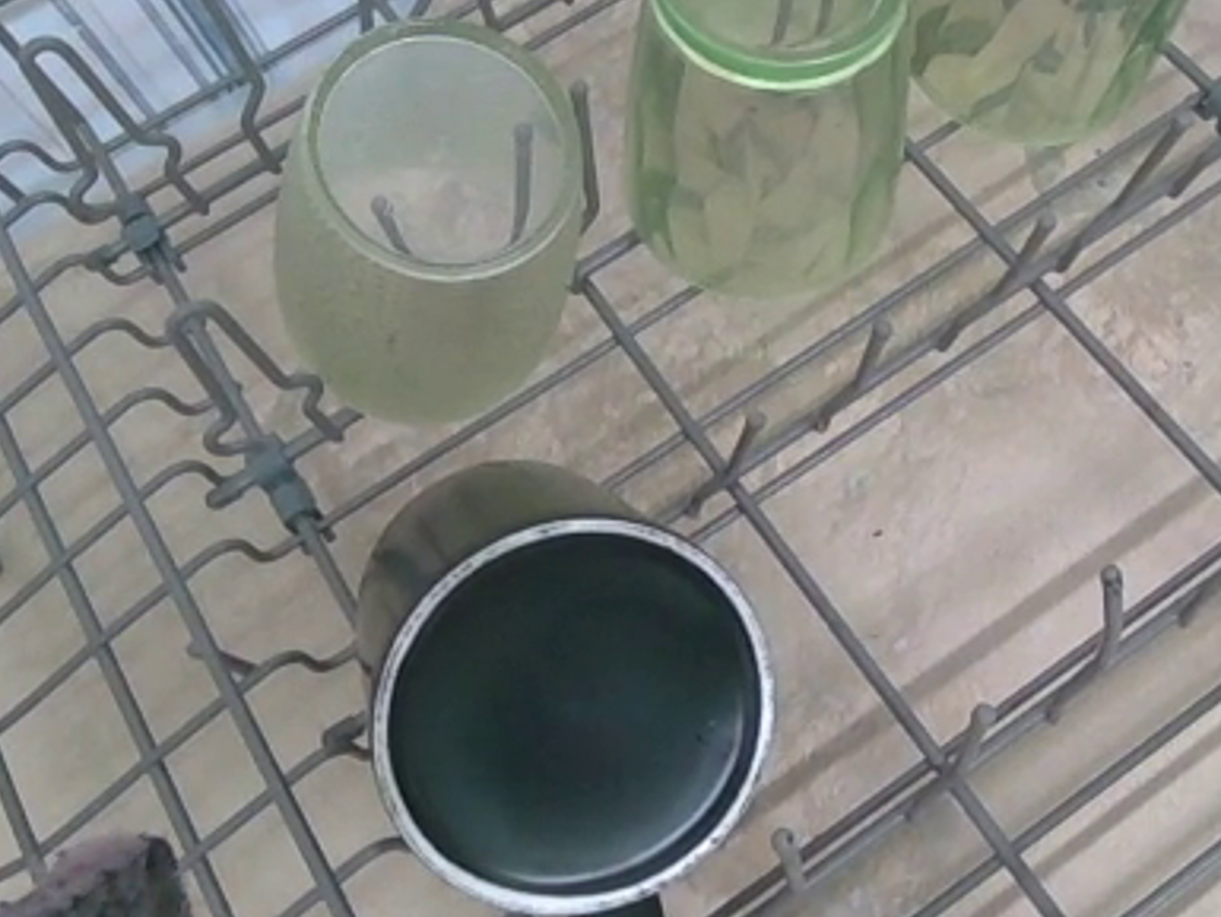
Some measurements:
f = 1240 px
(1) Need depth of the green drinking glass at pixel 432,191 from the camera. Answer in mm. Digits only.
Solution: 255
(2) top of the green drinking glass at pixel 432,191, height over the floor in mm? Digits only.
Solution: 163
